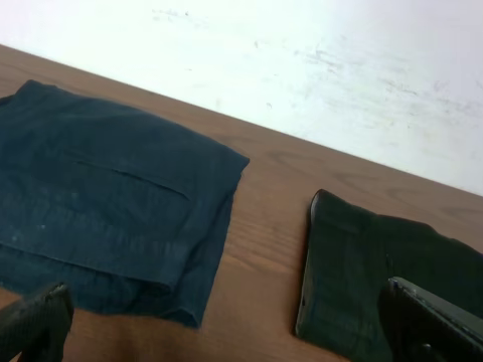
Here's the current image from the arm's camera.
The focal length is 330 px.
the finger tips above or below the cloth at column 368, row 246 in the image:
below
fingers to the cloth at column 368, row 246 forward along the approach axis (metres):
0.222
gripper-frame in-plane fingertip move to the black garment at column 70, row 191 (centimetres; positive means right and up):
[-12.9, -5.4]
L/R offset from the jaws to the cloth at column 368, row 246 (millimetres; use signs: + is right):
+158
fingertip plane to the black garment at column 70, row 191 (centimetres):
16.9
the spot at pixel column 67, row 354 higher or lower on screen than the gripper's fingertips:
lower
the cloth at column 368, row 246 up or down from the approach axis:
down
